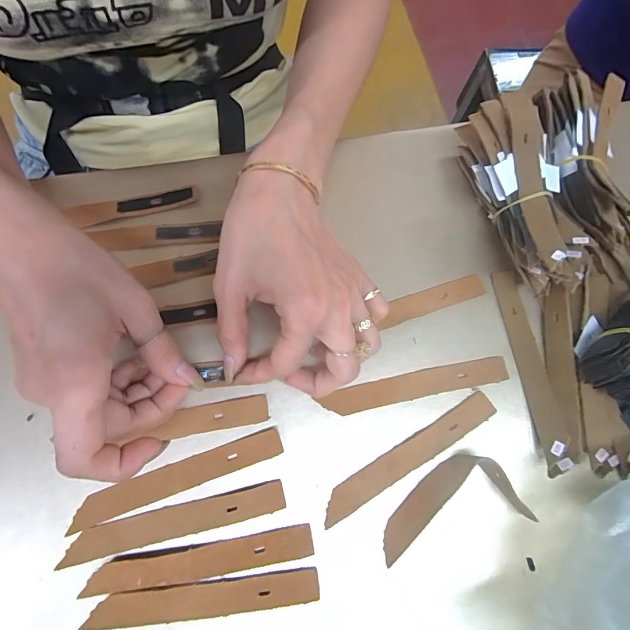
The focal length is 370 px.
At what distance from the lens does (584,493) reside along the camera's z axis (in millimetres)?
227

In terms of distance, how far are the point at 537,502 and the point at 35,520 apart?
0.296 meters

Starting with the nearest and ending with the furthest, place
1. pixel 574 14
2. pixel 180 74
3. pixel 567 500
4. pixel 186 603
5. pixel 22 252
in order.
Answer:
pixel 22 252 → pixel 186 603 → pixel 567 500 → pixel 180 74 → pixel 574 14

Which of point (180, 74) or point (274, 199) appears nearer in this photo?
point (274, 199)

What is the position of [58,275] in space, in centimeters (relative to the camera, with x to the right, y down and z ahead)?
(-11.7, -1.8, 16.7)

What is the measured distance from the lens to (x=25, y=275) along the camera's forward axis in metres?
0.164

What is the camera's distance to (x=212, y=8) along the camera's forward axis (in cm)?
20.8

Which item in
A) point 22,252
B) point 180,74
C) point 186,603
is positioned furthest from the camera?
point 180,74

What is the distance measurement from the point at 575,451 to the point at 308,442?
162 mm

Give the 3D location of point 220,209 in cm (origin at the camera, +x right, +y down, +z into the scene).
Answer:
(-7.2, -8.0, 28.0)

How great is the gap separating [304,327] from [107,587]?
0.593ft

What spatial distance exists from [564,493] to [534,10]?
1767 mm

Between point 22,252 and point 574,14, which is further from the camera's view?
point 574,14

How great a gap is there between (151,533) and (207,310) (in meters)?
0.136

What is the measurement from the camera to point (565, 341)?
0.788ft

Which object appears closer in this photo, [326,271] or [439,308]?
[326,271]

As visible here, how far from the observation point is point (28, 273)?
16.4cm

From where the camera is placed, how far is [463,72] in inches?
59.64

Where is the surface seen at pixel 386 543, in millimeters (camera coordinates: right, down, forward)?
(42, 134, 215)

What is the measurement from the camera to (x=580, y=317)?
24.3 centimetres

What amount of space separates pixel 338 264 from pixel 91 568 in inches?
8.56

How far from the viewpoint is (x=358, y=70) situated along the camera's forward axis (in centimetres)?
26.7

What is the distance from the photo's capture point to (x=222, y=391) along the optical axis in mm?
236
